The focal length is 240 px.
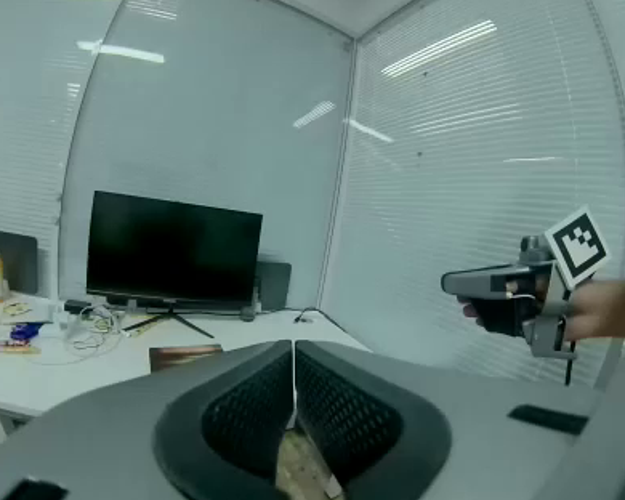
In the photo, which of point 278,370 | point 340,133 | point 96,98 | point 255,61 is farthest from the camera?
point 340,133

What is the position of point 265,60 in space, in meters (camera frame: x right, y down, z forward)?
(-0.223, -0.930, 0.961)

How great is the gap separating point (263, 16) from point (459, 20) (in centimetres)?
94.1

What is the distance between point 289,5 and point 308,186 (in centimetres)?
106.4

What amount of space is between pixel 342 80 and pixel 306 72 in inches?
9.33

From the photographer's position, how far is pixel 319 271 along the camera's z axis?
131.3cm

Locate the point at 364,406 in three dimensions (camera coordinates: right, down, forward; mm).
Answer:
(16, 49, 69)

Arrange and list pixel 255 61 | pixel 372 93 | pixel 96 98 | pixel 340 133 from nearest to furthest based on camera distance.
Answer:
pixel 96 98 → pixel 255 61 → pixel 372 93 → pixel 340 133

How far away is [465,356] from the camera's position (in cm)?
68.5

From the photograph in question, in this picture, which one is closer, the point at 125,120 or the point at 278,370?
the point at 278,370

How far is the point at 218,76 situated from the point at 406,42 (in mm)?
916

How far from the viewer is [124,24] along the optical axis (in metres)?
0.60

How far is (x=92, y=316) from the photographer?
0.66 m

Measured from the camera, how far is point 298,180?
3.824 ft

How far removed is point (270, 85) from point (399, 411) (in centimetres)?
128.1

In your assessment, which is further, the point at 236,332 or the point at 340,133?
the point at 340,133

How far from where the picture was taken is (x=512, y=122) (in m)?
0.57

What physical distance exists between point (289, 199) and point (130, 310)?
2.824 feet

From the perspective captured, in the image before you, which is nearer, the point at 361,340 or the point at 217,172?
the point at 217,172

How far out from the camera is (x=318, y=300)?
4.395 ft

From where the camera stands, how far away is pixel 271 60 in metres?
0.98

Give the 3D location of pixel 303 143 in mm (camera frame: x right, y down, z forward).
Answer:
(-41, -538, 1144)

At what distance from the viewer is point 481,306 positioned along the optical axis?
28.0 cm
